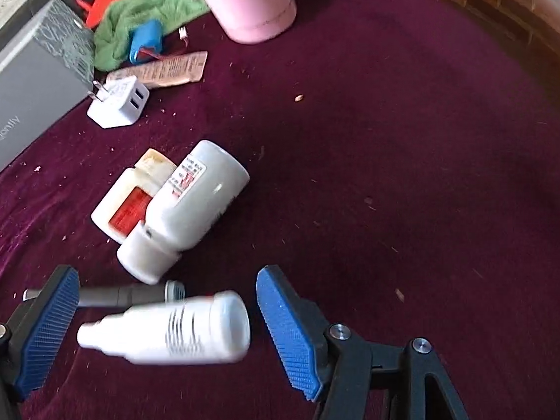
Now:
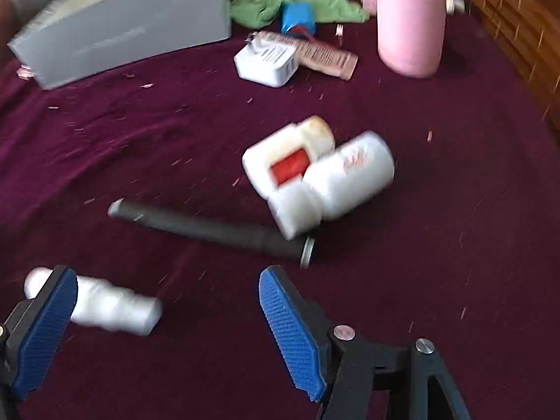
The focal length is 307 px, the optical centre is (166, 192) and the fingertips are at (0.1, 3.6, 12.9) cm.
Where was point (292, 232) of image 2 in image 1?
[151, 278]
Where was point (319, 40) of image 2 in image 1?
[166, 54]
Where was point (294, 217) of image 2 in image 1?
[143, 266]
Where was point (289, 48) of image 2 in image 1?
[131, 80]
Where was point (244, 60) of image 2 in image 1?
[95, 111]
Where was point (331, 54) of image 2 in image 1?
[179, 61]
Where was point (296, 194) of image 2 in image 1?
[138, 242]
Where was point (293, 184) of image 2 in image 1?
[135, 231]
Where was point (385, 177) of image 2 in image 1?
[233, 180]
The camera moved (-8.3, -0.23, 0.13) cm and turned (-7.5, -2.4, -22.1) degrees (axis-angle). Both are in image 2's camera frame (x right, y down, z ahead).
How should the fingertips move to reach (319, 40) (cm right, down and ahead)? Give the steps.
Match in image 1: (166, 54)
Lens distortion: too large to triangulate
Depth ≈ 24.6 cm
Right of the camera ≈ 15.0 cm
Down from the camera ≈ -14.9 cm
From the fingertips = (right, down, depth) - fingertips = (15.0, -14.9, 24.6) - (0.1, 3.6, 12.9) = (14.9, -18.5, 11.7) cm
Between the fingers? no
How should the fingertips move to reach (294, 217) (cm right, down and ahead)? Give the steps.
Match in image 1: (143, 266)
Lens distortion: small
Without the rotation = (143, 266) rotated by (7.5, 2.4, 22.1) degrees = (138, 214)
Shift in x = 138 - 294 = -156 px
Pixels from centre = 138 - 166 = -28 px
Depth = (focal length × move right - pixels from centre × move ahead) / shift = (307 × (-8.3) - (-28) × 0.13) / (-156) = (-2548.1 - (-3.64)) / (-156) = -2544.46 / (-156) = 16.3 cm
Right of the camera ≈ 7.3 cm
Down from the camera ≈ 1.4 cm
From the fingertips = (right, down, depth) - fingertips = (7.3, 1.4, 16.3) - (0.1, 3.6, 12.9) = (7.2, -2.2, 3.4) cm
Between the fingers? no
